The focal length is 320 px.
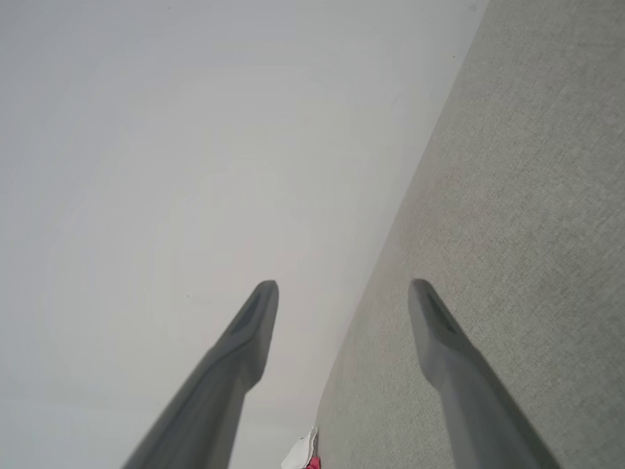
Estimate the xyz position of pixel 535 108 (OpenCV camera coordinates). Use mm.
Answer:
(137, -78, 187)

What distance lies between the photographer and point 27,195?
1.777ft

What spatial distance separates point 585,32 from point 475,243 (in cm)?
13.6

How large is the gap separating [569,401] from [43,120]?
67.4 centimetres

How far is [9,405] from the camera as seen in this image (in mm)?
743

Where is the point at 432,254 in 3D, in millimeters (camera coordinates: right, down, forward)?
(107, 18, 280)

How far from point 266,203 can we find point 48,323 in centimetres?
49.6

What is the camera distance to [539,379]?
0.150 m

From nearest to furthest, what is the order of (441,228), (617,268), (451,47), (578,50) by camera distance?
(617,268) → (578,50) → (441,228) → (451,47)

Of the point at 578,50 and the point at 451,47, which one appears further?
the point at 451,47

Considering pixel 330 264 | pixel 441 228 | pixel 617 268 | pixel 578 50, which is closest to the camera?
pixel 617 268

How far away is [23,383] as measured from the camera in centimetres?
71.7

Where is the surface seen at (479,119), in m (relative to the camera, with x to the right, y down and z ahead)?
(0.135, -0.093, 0.251)

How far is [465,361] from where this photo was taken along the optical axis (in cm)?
7.6

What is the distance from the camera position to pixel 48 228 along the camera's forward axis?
56.8 centimetres

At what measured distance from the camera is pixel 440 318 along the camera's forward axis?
89mm

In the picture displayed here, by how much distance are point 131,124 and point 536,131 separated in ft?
1.731

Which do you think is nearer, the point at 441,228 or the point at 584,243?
the point at 584,243

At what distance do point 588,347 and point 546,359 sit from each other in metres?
0.023

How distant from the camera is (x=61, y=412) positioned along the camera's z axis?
0.757 meters

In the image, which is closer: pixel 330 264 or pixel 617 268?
pixel 617 268

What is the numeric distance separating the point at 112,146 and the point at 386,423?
53.8 centimetres

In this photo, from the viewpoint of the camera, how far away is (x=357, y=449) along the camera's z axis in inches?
14.42
